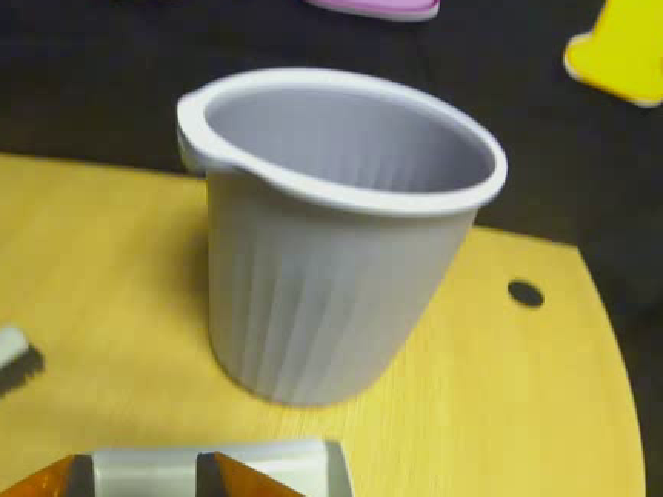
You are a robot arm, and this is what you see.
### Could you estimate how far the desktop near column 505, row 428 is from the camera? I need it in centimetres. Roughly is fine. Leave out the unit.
43

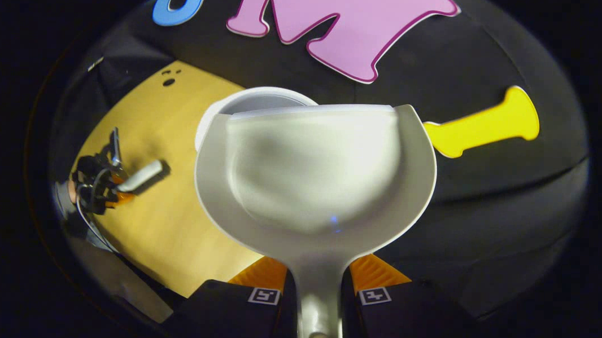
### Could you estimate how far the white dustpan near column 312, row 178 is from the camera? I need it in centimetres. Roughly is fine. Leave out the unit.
17

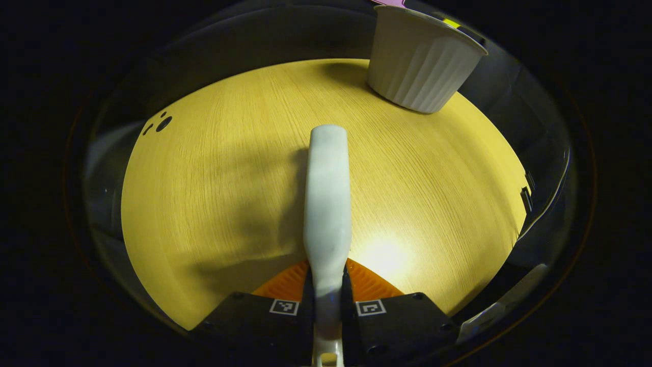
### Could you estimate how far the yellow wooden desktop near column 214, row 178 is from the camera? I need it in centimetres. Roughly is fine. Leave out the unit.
16

